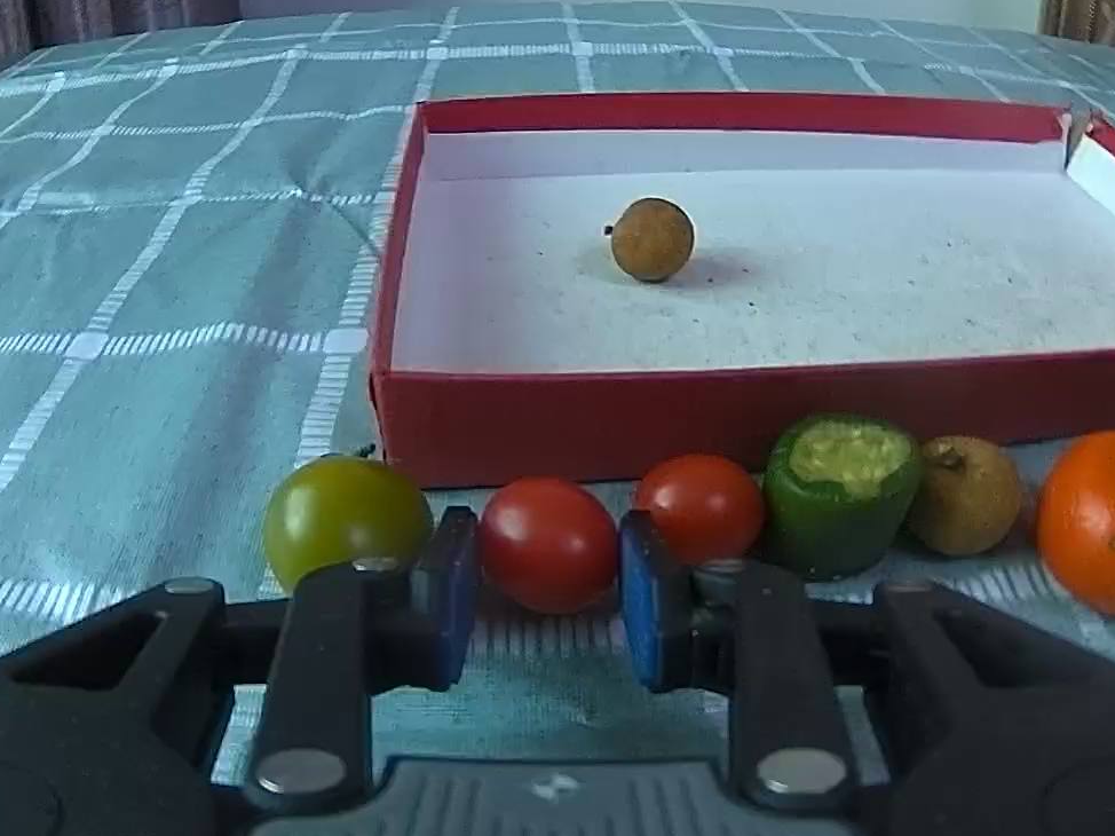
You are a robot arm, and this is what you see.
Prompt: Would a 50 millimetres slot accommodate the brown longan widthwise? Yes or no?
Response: yes

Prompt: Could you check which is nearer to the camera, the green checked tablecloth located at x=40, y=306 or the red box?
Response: red box

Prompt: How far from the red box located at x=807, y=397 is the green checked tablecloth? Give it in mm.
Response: 255

